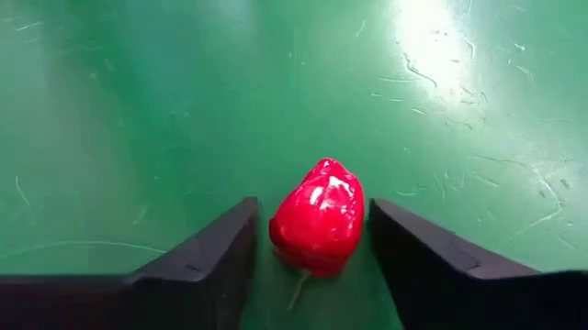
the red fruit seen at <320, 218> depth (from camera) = 8.3 centimetres
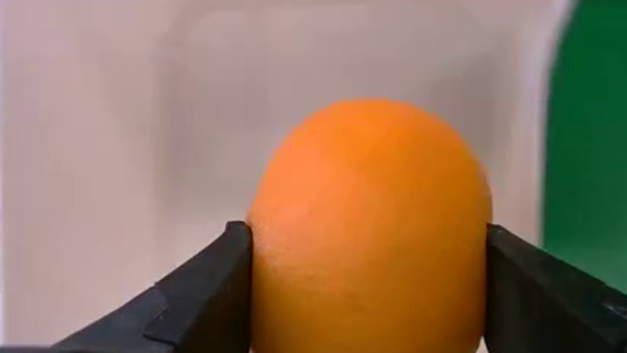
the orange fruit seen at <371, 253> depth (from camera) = 8.5 centimetres
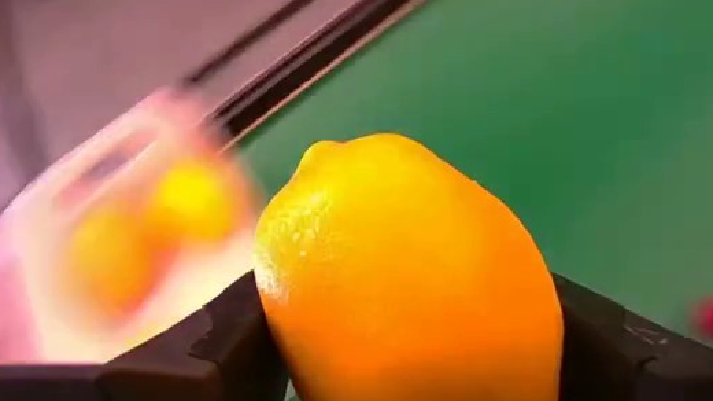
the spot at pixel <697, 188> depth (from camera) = 25.3 centimetres
